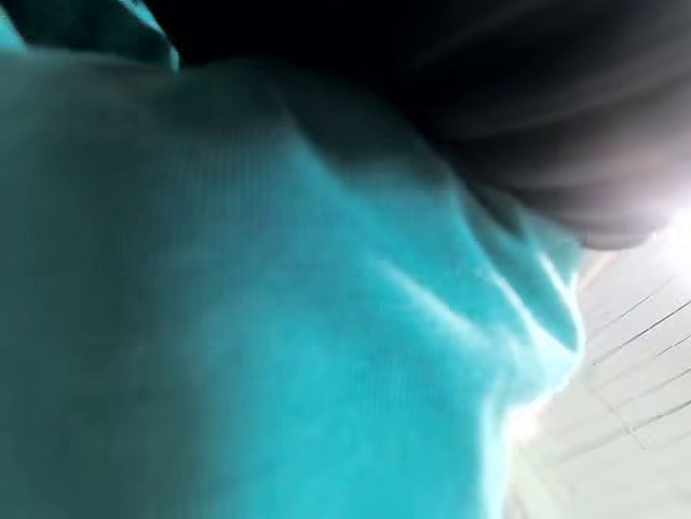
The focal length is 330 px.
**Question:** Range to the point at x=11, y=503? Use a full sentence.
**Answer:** The point at x=11, y=503 has a depth from the camera of 5.1 cm.

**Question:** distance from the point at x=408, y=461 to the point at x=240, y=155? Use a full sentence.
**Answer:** distance from the point at x=408, y=461 to the point at x=240, y=155 is roughly 6.9 cm

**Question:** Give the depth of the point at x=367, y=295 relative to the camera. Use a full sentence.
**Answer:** The distance from the camera to the point at x=367, y=295 is 6.7 cm.

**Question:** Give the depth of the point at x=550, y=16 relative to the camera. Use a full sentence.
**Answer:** The distance from the camera to the point at x=550, y=16 is 5.1 cm.

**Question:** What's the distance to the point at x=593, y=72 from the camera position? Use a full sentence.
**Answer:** The point at x=593, y=72 has a depth from the camera of 5.5 cm.

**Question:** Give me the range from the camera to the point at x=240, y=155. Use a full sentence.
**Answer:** The range from the camera to the point at x=240, y=155 is 6.1 cm.

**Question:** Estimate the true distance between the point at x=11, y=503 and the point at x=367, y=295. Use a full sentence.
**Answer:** Measured point to point, the point at x=11, y=503 and the point at x=367, y=295 are 6.9 cm apart.

